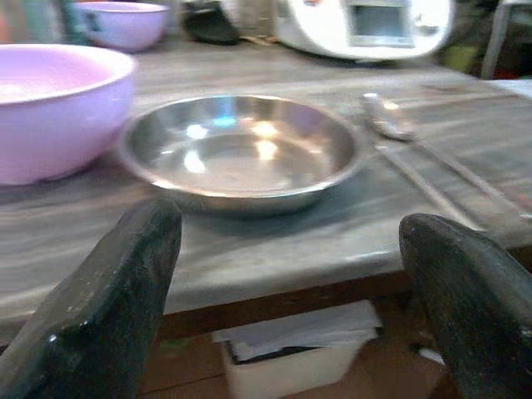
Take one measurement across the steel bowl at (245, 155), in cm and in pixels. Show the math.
Actual size ≈ 14.7 cm
Edges: (120, 155), (366, 155)
Size in the image = 366 - 120 = 246 px
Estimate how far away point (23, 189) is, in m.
0.205
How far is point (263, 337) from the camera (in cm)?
63.2
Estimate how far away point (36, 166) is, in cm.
18.4
